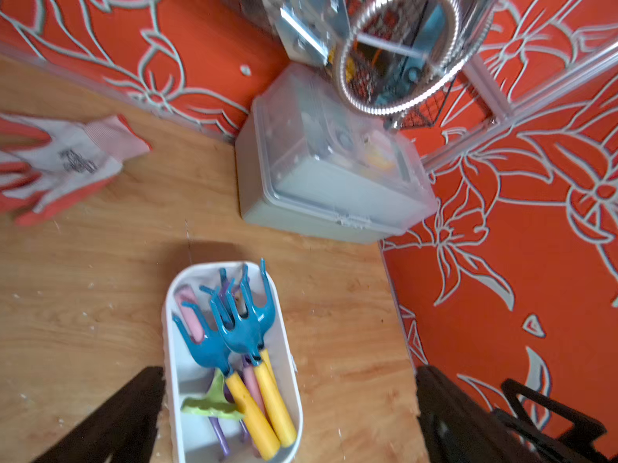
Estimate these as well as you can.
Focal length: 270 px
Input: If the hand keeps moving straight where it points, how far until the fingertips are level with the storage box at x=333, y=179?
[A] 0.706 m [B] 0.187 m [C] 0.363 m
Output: [C] 0.363 m
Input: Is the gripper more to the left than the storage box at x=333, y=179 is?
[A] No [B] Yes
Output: [B] Yes
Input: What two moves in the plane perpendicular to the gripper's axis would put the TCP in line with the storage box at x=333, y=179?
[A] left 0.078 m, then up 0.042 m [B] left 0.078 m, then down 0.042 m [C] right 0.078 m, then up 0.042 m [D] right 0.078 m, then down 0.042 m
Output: [D] right 0.078 m, then down 0.042 m
